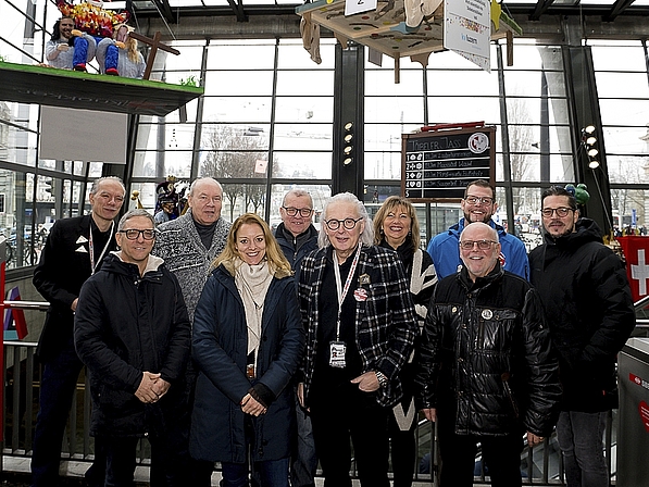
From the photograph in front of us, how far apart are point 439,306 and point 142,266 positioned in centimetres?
129

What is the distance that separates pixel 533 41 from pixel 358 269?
9.10m

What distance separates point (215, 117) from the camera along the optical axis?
9784 millimetres

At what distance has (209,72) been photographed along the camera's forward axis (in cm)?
997

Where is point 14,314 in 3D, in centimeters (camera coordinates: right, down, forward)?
(-363, 83, 660)

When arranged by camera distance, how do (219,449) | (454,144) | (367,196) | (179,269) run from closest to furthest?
(219,449) < (179,269) < (454,144) < (367,196)

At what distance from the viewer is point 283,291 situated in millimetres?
2366

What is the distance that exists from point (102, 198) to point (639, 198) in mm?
8925

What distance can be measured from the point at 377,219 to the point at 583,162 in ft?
24.5

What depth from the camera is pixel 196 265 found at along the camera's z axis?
270 centimetres

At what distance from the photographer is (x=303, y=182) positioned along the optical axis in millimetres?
9498

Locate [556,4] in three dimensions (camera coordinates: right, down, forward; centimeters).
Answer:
(392, -404, 961)

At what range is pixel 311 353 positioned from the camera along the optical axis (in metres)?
2.38

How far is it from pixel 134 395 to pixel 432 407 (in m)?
1.25

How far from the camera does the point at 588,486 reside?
259cm

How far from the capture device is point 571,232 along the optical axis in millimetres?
2662

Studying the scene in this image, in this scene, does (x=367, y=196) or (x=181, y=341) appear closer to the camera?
(x=181, y=341)

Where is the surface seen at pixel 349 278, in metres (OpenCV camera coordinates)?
(0.11, 0.15, 2.40)

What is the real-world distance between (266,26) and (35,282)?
8290mm

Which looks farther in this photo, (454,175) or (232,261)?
(454,175)

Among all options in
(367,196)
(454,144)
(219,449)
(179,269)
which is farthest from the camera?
(367,196)

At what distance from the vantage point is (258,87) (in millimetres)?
9899

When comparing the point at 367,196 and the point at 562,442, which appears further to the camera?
the point at 367,196
